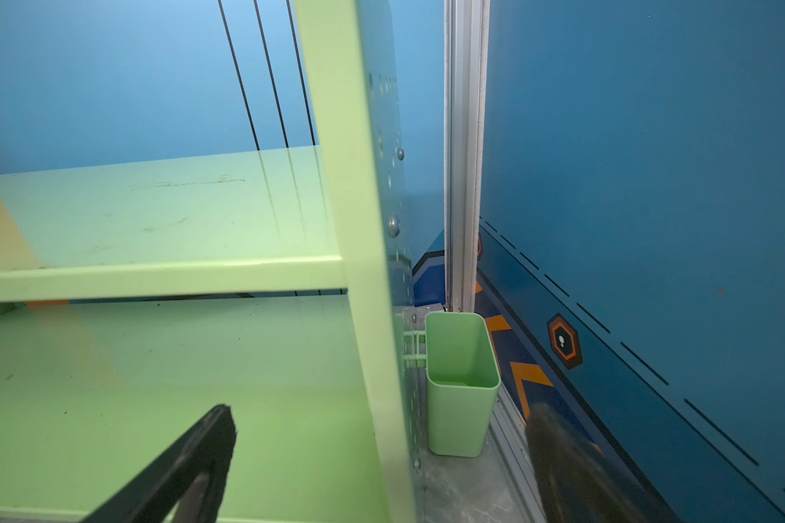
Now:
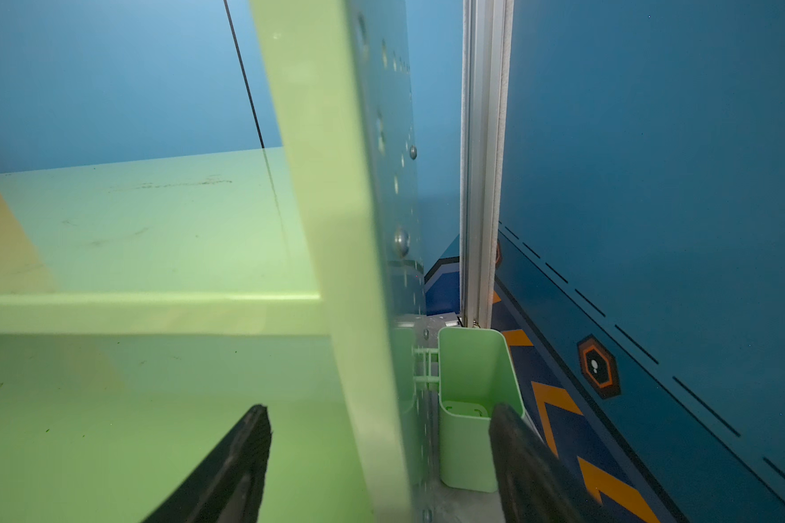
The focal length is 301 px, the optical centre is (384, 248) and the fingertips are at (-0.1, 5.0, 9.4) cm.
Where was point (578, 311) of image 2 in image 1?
[547, 293]
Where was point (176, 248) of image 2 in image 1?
[220, 231]
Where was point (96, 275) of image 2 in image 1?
[160, 251]
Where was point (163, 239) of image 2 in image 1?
[205, 226]
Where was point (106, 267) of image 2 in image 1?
[166, 246]
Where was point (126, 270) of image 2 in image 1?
[185, 247]
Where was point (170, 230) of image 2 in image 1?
[207, 219]
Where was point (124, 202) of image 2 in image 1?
[153, 199]
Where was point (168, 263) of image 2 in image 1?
[217, 241]
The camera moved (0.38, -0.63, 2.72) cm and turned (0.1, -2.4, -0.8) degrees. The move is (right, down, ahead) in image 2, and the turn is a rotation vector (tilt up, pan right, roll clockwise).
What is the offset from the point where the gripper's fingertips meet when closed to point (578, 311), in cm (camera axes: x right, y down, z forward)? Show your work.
In image 1: (547, 293)
Lens distortion: small
With the camera's turn undone = (547, 293) rotated by (-0.1, 2.4, 0.8) degrees = (563, 297)
Disparity in x = 563 - 578 = -15 px
Pixels from centre = 563 - 384 = 179 px
Depth = (focal length × move right - pixels from centre × move ahead) / disparity = (301 × 0.38 - 179 × 2.72) / (-15) = (114.38 - 486.88) / (-15) = -372.5 / (-15) = 24.8 cm
Right of the camera ≈ 16.0 cm
Down from the camera ≈ 4.9 cm
Offset = (right, down, depth) - fingertips = (16.0, 4.9, 24.8) - (-0.1, 5.0, 9.4) = (16.1, -0.1, 15.4) cm
Between the fingers? no
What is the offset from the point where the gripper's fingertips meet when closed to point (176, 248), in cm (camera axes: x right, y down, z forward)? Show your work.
In image 1: (220, 231)
Lens distortion: small
With the camera's turn undone = (220, 231) rotated by (-0.1, 2.4, 0.8) degrees = (236, 230)
Disparity in x = 236 - 176 = 60 px
Pixels from centre = 236 - 384 = -148 px
Depth = (focal length × move right - pixels from centre × move ahead) / disparity = (301 × 0.38 - (-148) × 2.72) / 60 = (114.38 - (-402.56)) / 60 = 516.94 / 60 = 8.6 cm
Right of the camera = (x - centre x) × depth / focal length = (176 - 384) × 8.6 / 301 = -5.9 cm
Down from the camera = (y - centre y) × depth / focal length = (248 - 248) × 8.6 / 301 = 0.0 cm
Offset = (right, down, depth) - fingertips = (-5.9, 0.0, 8.6) - (-0.1, 5.0, 9.4) = (-5.8, -5.0, -0.8) cm
Between the fingers? no
